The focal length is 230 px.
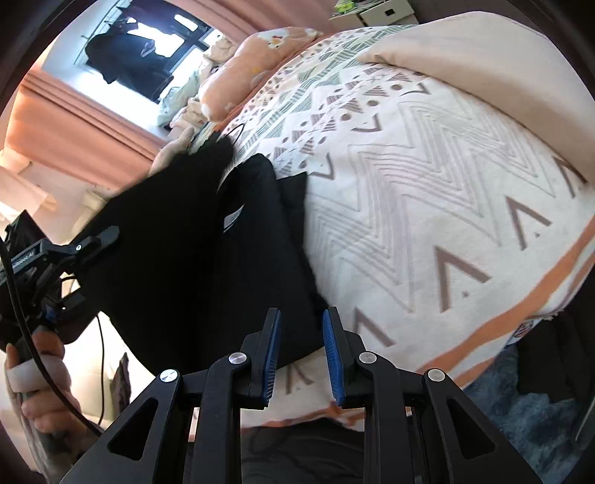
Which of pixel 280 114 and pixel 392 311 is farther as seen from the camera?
pixel 280 114

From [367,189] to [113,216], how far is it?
24.2 centimetres

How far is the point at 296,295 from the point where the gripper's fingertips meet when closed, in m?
0.069

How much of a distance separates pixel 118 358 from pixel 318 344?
3.316ft

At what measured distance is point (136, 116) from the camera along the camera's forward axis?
1230 millimetres

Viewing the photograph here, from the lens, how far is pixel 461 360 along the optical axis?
11.3 centimetres

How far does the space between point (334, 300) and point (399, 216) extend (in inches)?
3.44

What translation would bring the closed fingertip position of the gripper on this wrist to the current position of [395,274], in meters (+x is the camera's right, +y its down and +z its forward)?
(0.068, -0.024, 0.031)

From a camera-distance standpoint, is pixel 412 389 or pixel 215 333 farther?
pixel 215 333

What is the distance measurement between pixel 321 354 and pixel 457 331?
111 mm

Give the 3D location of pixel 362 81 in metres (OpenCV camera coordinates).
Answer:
(0.098, -0.283, 0.285)

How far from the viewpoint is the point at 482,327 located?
111 mm

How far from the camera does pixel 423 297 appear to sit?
0.142 meters

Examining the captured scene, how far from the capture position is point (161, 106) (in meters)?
1.486

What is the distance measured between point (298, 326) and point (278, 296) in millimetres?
36

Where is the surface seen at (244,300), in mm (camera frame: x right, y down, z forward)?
(-57, 43, 225)

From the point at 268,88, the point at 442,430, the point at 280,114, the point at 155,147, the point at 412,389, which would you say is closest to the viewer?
the point at 442,430

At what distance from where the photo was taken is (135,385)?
1.606ft

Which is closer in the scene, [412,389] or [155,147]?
[412,389]

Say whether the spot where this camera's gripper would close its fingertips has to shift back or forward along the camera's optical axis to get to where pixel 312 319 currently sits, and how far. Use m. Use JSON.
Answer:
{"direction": "forward", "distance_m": 0.054}

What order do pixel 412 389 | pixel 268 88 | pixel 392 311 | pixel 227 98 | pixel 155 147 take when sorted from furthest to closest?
pixel 155 147 → pixel 227 98 → pixel 268 88 → pixel 392 311 → pixel 412 389

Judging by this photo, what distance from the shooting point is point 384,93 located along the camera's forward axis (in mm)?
236

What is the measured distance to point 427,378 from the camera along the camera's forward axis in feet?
0.199

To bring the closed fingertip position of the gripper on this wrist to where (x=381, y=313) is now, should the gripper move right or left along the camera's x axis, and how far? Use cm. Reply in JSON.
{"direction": "right", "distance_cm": 5.8}

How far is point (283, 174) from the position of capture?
12.55 inches

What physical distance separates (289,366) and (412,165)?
215 mm

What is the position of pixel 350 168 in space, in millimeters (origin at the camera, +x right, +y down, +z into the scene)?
(52, -93, 228)
